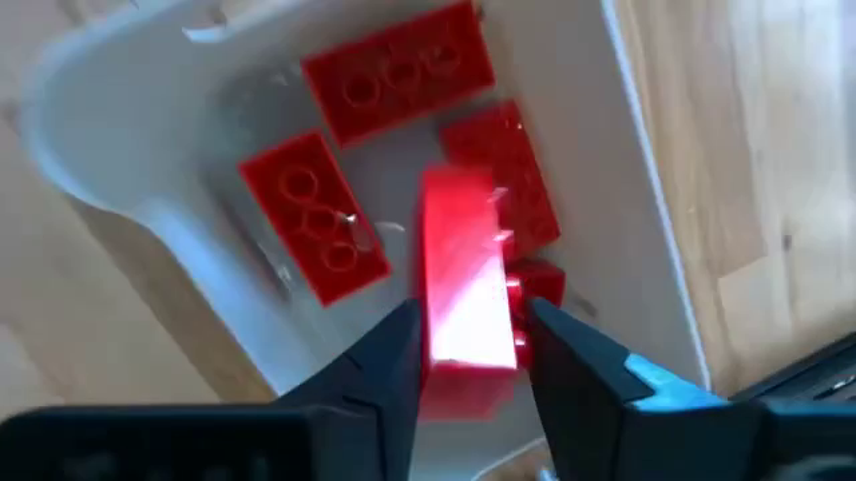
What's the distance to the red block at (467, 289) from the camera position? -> Around 10.5 centimetres.
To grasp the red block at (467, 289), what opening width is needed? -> It measures about 2.1 centimetres.
